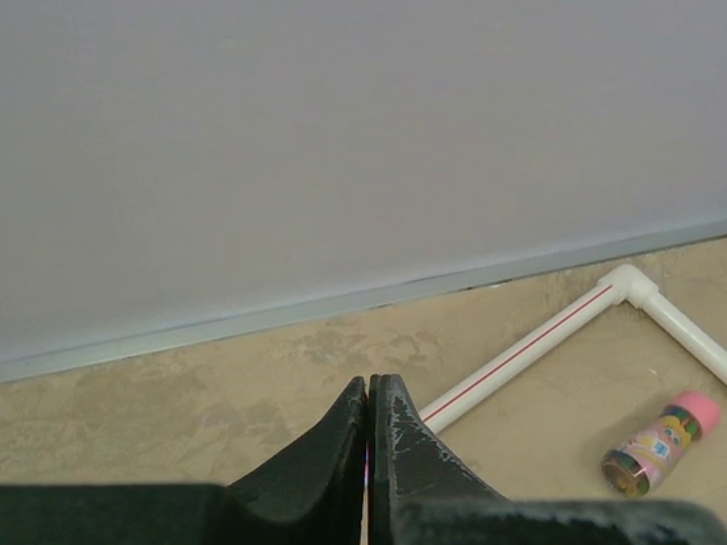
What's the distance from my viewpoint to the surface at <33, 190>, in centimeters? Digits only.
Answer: 42.0
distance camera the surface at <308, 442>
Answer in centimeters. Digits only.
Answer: 9.6
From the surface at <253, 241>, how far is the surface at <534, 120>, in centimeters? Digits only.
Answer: 26.9
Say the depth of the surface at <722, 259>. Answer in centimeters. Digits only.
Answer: 64.6
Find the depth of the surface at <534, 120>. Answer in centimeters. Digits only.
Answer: 48.9
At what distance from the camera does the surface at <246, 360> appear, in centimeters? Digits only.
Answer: 54.6
